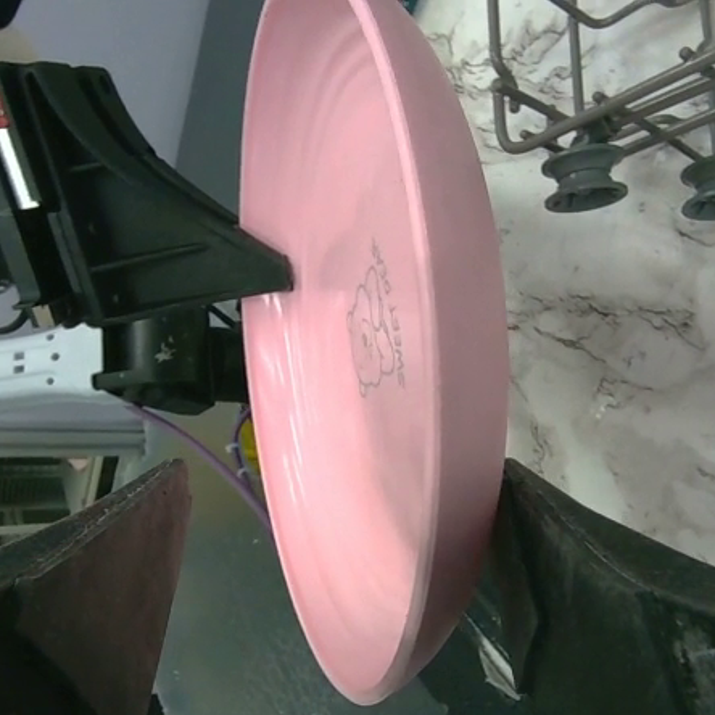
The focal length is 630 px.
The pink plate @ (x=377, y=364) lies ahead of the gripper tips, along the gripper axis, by 0.047 m.
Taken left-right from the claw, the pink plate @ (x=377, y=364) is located 0.011 m right.
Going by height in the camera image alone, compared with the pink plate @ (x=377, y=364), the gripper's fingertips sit lower.
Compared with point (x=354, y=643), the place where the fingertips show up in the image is higher.
